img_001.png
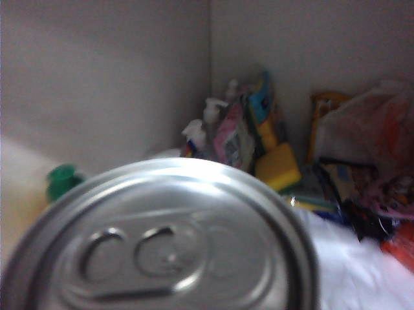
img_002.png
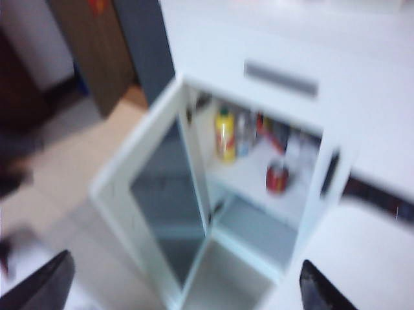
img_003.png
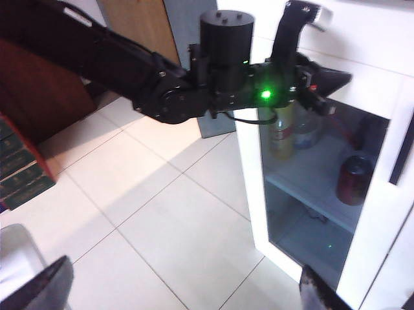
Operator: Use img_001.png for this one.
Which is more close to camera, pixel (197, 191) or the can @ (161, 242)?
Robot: The can @ (161, 242), by the look of it.
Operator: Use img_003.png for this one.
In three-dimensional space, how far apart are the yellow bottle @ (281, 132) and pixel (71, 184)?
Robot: Roughly 127.1 cm.
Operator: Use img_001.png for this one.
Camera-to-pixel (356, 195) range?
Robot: I'd say 46.3 cm.
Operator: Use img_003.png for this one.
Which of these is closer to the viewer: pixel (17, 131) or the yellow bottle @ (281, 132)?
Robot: The yellow bottle @ (281, 132), I think.
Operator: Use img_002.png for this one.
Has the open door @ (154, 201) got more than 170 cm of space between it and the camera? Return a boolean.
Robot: false
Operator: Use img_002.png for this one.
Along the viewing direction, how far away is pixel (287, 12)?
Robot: About 46.6 cm from the camera.
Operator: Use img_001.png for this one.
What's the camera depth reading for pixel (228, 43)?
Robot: Depth: 59.4 cm.
